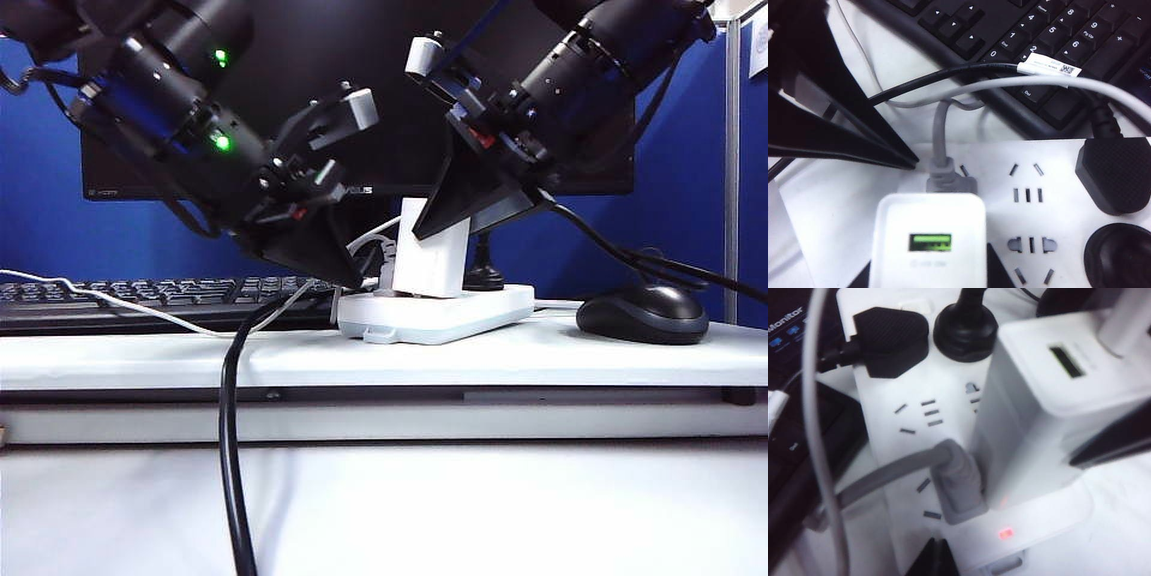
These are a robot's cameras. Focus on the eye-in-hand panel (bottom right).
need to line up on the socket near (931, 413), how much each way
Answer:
Left: 0.008m; up: 0.020m
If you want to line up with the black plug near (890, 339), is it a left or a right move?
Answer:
Left
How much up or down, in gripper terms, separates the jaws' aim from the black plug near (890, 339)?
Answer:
Up: 0.054m
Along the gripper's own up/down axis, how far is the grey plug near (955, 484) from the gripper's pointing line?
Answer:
Up: 0.018m
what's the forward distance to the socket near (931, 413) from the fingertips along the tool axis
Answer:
0.063m
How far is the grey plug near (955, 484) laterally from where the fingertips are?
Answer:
Right: 0.006m
